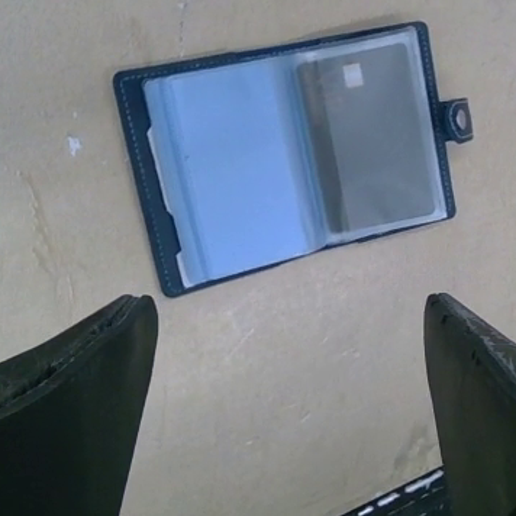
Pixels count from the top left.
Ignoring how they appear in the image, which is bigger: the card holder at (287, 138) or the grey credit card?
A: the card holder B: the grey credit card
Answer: A
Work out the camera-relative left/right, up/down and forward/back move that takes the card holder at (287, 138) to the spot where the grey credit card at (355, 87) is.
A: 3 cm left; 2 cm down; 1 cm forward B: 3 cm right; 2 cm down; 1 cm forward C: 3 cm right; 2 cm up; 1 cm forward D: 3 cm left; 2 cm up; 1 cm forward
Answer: C
